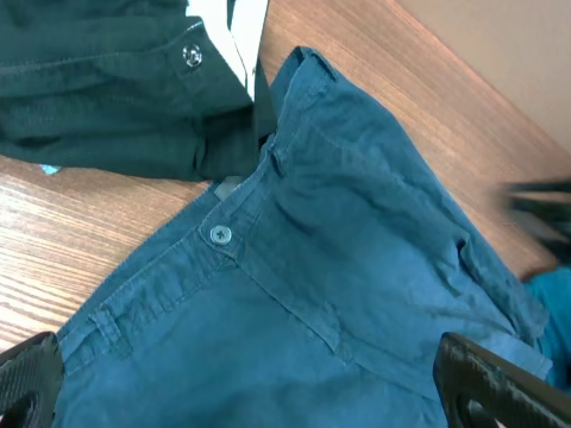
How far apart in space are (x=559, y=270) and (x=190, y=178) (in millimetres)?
585

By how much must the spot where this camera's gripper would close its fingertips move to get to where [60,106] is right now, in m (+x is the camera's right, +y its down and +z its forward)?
(-0.124, -0.098, 0.122)

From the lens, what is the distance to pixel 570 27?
1.729 ft

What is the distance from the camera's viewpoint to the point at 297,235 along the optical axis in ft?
1.187

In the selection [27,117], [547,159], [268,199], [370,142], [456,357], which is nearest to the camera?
[456,357]

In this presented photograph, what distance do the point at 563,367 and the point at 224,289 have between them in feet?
1.751

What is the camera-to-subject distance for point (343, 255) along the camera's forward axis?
0.380 metres

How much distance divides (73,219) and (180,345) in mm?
123

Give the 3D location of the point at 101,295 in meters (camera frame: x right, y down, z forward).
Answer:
(-0.132, 0.058, 0.265)

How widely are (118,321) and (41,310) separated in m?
0.051

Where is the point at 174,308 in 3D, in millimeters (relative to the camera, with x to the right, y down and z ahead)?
(-85, 72, 288)

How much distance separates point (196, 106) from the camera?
0.271 metres

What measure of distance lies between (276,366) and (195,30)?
0.266 metres

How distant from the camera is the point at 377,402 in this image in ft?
1.218

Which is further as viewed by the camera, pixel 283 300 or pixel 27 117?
pixel 283 300

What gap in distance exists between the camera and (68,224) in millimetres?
267

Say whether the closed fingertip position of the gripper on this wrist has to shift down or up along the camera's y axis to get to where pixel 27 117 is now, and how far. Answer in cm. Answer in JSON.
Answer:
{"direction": "up", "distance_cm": 9.0}

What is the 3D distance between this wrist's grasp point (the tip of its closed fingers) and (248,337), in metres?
0.230

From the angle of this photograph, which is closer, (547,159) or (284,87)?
(284,87)

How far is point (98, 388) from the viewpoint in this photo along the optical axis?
252 mm

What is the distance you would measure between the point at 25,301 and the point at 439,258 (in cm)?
40.6

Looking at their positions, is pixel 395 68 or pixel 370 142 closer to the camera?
pixel 370 142

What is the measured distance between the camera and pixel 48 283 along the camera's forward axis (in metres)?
0.253

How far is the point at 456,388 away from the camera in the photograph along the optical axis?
3.54 inches

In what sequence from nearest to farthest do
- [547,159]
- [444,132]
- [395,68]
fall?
1. [395,68]
2. [444,132]
3. [547,159]

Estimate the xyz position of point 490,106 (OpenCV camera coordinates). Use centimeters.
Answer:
(31.5, -16.7, 62.3)

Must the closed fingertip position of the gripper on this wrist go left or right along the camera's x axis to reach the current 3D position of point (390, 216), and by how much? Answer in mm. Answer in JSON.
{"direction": "right", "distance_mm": 120}
